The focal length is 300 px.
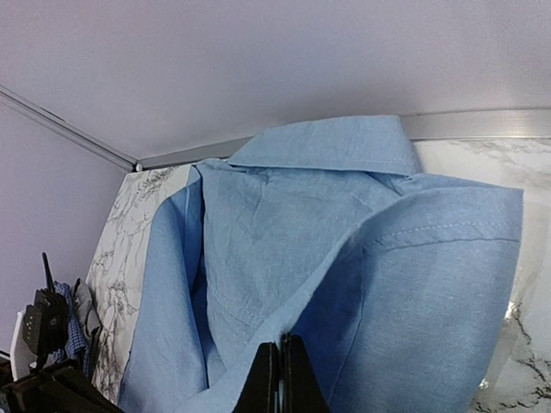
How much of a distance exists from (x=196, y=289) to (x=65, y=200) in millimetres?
567

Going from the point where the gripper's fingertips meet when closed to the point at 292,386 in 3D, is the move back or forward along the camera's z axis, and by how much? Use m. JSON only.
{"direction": "back", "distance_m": 0.028}

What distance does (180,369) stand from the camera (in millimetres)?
181

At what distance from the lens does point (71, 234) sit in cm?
59.1

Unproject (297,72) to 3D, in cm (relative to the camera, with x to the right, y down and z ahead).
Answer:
(1.8, -8.4, 17.5)

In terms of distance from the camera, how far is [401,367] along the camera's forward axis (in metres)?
0.10

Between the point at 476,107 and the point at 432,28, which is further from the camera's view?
the point at 476,107

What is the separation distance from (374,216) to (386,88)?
84mm

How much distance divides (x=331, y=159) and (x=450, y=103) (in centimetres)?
7.8

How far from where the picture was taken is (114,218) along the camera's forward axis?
0.56m

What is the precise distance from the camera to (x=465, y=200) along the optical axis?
10.2 centimetres

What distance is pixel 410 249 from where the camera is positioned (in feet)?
0.36

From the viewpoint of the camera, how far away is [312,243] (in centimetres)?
14.5

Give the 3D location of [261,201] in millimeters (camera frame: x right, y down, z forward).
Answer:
(-5, -2, 187)

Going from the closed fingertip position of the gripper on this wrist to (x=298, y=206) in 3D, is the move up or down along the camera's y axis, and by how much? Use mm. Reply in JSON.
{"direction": "up", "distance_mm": 51}

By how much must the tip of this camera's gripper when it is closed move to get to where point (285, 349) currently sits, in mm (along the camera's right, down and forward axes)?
(4, -7, -9)

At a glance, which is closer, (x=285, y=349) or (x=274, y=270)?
(x=285, y=349)

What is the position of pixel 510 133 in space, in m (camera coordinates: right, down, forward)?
(0.120, -0.035, 0.110)

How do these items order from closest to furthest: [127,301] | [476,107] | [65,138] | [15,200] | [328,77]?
1. [476,107]
2. [328,77]
3. [127,301]
4. [15,200]
5. [65,138]

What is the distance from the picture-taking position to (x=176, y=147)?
428mm

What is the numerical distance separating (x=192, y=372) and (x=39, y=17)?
0.33 meters

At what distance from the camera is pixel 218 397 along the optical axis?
0.14m

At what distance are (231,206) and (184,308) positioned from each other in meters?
0.08

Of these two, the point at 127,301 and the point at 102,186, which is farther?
the point at 102,186

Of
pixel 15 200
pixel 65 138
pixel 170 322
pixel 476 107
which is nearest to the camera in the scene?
pixel 476 107

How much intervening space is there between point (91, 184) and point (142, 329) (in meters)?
0.54

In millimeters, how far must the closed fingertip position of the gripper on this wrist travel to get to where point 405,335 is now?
52
